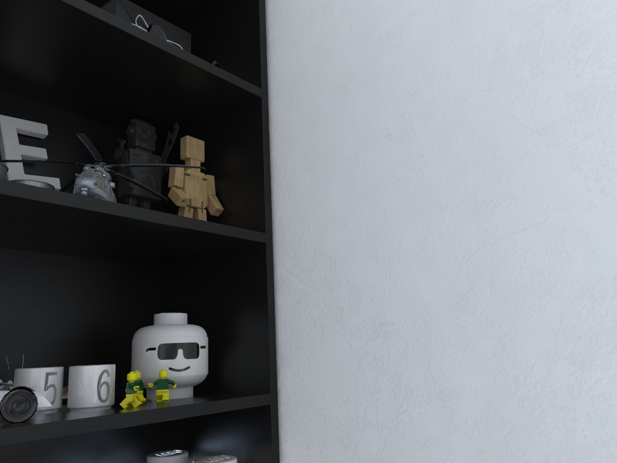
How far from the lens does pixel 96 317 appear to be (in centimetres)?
110

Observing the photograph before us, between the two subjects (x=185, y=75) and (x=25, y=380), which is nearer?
(x=25, y=380)

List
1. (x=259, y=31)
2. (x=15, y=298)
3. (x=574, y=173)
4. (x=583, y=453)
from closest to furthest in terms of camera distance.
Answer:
1. (x=583, y=453)
2. (x=574, y=173)
3. (x=15, y=298)
4. (x=259, y=31)

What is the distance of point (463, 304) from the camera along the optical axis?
2.62 feet

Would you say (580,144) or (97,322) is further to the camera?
(97,322)

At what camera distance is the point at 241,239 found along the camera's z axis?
998 mm

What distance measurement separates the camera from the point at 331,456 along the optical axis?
0.91 m

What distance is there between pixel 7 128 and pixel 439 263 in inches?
32.2

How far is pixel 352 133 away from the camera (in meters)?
0.98

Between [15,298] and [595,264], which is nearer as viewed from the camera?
[595,264]

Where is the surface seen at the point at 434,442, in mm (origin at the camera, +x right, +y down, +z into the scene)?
(188, 308, 799)

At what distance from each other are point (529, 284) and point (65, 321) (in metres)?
0.84

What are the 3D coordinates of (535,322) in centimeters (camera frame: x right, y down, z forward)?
(31, 12, 73)

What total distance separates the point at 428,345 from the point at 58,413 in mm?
558

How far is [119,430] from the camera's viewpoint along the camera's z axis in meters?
1.09

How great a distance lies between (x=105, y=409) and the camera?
0.81 m

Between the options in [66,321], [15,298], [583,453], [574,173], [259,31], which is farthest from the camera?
[259,31]

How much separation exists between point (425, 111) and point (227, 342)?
1.90 feet

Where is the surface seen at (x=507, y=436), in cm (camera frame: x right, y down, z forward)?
(27, 28, 74)

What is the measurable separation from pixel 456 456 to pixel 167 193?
85 cm

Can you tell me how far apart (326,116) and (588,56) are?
45 centimetres

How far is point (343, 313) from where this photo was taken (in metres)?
0.93

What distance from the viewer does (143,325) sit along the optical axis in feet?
3.86
